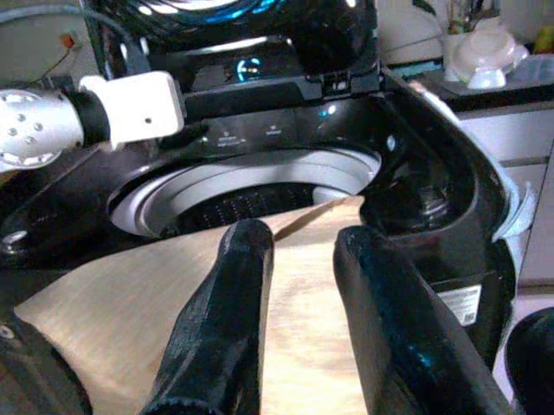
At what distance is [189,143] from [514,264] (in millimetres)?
580

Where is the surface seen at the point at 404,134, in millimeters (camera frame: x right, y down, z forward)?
(177, -93, 465)

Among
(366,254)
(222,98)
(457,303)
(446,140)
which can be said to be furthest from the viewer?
(222,98)

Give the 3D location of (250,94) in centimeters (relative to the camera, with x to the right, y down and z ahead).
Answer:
(-4.3, -20.0, 63.6)

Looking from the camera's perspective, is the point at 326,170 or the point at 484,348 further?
the point at 326,170

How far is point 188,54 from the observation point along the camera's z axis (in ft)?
1.987

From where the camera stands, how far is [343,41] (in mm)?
568

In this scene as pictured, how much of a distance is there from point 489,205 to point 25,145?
0.371 m

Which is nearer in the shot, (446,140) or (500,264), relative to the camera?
(500,264)

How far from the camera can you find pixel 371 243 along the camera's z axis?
8.6 cm

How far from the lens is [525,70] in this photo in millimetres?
883

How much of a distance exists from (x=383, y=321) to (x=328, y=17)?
588 mm

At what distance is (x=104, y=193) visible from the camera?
564 millimetres

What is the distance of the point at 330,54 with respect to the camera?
1.899 ft

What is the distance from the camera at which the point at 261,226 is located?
99 mm

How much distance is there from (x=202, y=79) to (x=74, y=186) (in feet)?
0.931

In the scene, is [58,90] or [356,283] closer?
[356,283]

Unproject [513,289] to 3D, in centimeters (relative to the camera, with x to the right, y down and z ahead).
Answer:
(22.5, 8.0, 32.0)

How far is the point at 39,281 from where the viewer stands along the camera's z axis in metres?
0.359

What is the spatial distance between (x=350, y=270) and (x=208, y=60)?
603 millimetres

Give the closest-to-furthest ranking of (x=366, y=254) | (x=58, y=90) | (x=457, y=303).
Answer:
(x=366, y=254) < (x=58, y=90) < (x=457, y=303)

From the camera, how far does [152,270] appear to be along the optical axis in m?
0.317

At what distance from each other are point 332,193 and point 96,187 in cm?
45.4
